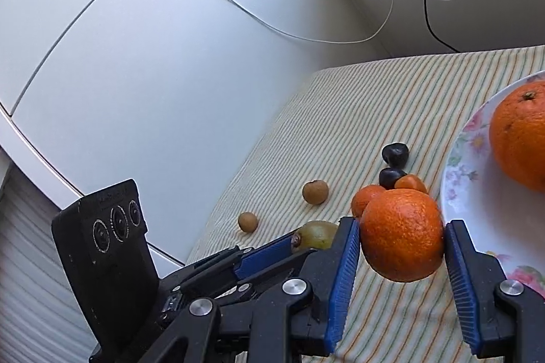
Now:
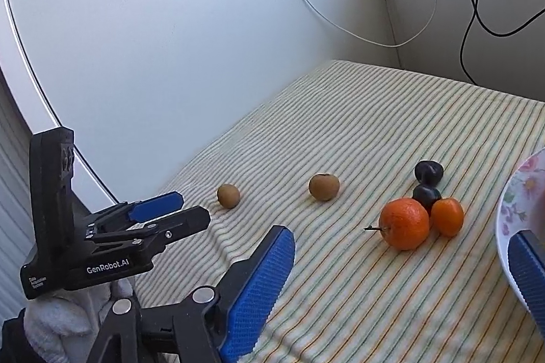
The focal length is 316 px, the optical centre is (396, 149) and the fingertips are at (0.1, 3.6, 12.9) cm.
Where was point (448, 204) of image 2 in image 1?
[407, 181]
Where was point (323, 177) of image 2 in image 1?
[312, 184]
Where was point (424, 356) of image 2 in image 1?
[402, 325]
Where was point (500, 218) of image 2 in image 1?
[445, 185]
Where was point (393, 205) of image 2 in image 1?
[358, 195]
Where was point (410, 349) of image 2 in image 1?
[391, 320]
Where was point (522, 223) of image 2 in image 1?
[473, 183]
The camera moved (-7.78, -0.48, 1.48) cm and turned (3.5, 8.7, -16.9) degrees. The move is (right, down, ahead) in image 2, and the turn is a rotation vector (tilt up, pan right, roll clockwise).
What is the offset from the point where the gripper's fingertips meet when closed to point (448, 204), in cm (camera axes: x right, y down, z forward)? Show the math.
Match in image 1: (407, 181)
Lens distortion: small
Corrected for the turn = (407, 181) rotated by (-3.5, -8.7, 16.9) degrees = (347, 196)
Shift in x = 347 − 448 = -101 px
Pixels from centre = 347 − 396 = -49 px
Depth = (focal length × move right − pixels from centre × move ahead) ÷ shift = (316 × (-7.78) − (-49) × 1.48) ÷ (-101) = (-2458.48 − (-72.52)) ÷ (-101) = -2385.96 ÷ (-101) = 23.6 cm
Right of the camera = (x − centre x) × depth ÷ focal length = (448 − 396) × 23.6 ÷ 316 = 3.9 cm
Down from the camera = (y − centre y) × depth ÷ focal length = (204 − 149) × 23.6 ÷ 316 = 4.1 cm
From the fingertips = (right, down, depth) − fingertips = (3.9, 4.1, 23.6) − (0.1, 3.6, 12.9) = (3.8, 0.5, 10.7) cm
Between the fingers? no
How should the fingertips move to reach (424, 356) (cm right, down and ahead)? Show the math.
Match in image 1: (402, 325)
Lens distortion: too large to triangulate
Depth ≈ 16.4 cm
Right of the camera ≈ 1.7 cm
Down from the camera ≈ 12.8 cm
From the fingertips = (right, down, depth) − fingertips = (1.7, 12.8, 16.4) − (0.1, 3.6, 12.9) = (1.6, 9.2, 3.5) cm
Between the fingers? no
